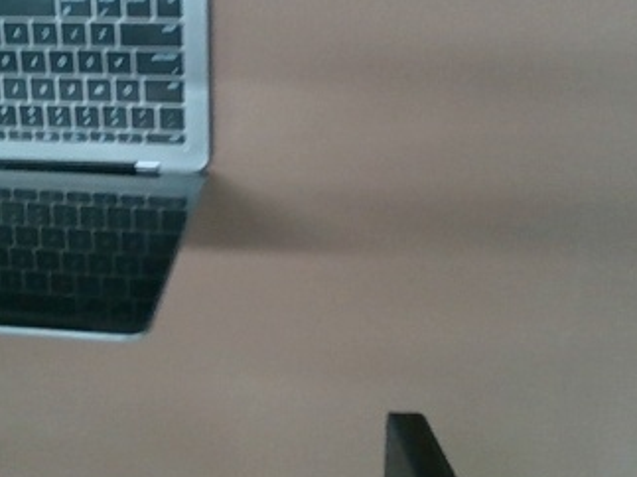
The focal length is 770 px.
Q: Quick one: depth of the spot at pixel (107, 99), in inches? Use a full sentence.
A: The distance from the camera to the spot at pixel (107, 99) is 19 inches.
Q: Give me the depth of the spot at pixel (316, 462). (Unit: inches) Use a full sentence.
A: The camera sees the spot at pixel (316, 462) at a depth of 24 inches.
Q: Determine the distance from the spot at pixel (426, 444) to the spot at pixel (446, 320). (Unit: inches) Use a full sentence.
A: A string stretched from the spot at pixel (426, 444) to the spot at pixel (446, 320) would measure 17 inches.
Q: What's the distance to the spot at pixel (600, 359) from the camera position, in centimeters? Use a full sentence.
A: Along the camera's viewing axis, the spot at pixel (600, 359) is 58 centimeters out.
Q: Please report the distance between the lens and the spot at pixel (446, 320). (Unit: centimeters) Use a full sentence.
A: Along the camera's viewing axis, the spot at pixel (446, 320) is 57 centimeters out.
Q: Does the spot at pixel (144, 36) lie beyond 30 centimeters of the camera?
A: yep
